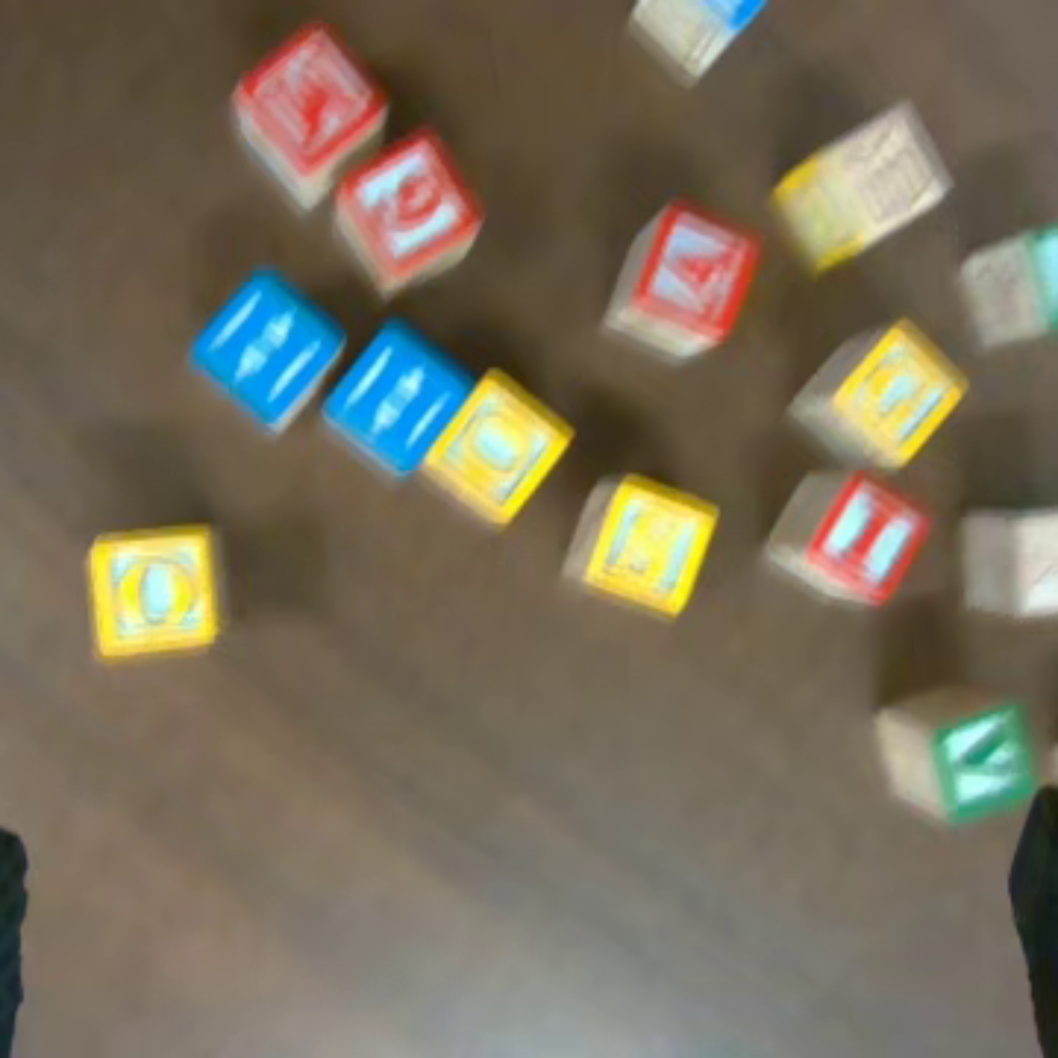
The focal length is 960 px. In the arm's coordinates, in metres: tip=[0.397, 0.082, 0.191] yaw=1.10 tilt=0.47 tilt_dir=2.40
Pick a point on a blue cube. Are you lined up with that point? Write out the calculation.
Blue cube: at (268, 348)
Where the gripper would land: (393, 637)
Gap right in the picture: about -0.036 m
Gap up in the picture: about 0.082 m
Picture right, in the arm's axes = (cos(yaw), sin(yaw)) = (cos(1.10), sin(1.10)) = (0.454, 0.891)
Picture up, in the arm's axes = (-sin(yaw), cos(yaw)) = (-0.891, 0.454)
Move = gap right * picture right + gap up * picture up = -0.036 * (0.454, 0.891) + 0.082 * (-0.891, 0.454) = (-0.089, 0.005) m
New position = tip + move = (0.397, 0.082) + (-0.089, 0.005) = (0.308, 0.087) m
Distance to move = sqrt((-0.089)^2 + 0.005^2) = 0.089 m
Lined up (within 0.02 m)? 0.089 >= 0.02, so no
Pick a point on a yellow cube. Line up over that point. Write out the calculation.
Yellow cube: at (504, 442)
Where the gripper would land: (393, 637)
Gap right in the picture: about 0.029 m
Gap up in the picture: about 0.058 m
Picture right, in the arm's axes = (cos(yaw), sin(yaw)) = (cos(1.10), sin(1.10)) = (0.454, 0.891)
Picture up, in the arm's axes = (-sin(yaw), cos(yaw)) = (-0.891, 0.454)
Move = gap right * picture right + gap up * picture up = 0.029 * (0.454, 0.891) + 0.058 * (-0.891, 0.454) = (-0.039, 0.052) m
New position = tip + move = (0.397, 0.082) + (-0.039, 0.052) = (0.358, 0.134) m
Distance to move = sqrt((-0.039)^2 + 0.052^2) = 0.065 m
Lined up before moving (within 0.02 m)? 0.065 >= 0.02, so no
